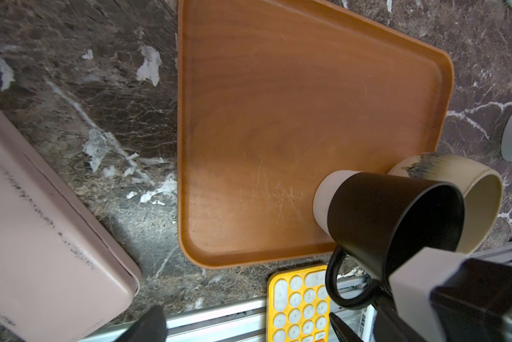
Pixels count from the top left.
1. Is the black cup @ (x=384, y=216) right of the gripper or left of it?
right
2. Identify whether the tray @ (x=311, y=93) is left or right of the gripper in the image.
right
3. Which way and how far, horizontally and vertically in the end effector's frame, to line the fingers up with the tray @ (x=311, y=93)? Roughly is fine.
4 cm to the right, 7 cm up
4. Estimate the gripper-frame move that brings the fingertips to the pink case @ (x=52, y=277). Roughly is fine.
14 cm to the left, 2 cm down, 4 cm forward
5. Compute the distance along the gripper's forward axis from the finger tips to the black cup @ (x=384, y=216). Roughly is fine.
7 cm
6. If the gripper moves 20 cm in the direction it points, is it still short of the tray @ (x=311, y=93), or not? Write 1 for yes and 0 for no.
0
